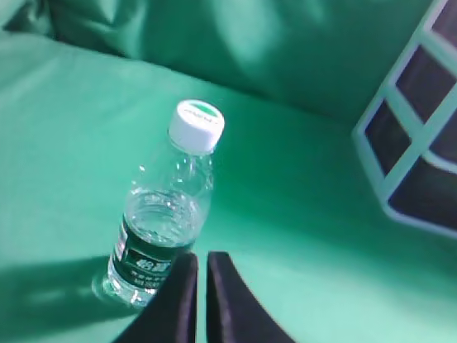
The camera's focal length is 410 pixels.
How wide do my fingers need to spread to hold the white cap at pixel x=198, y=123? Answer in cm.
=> It's about 3.0 cm across.
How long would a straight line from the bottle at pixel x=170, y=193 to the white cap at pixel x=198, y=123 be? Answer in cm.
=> The distance is about 6.2 cm.
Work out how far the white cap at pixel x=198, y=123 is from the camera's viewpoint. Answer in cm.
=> 23.6 cm or so.
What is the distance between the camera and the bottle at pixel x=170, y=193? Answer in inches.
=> Estimated at 10.9 in.
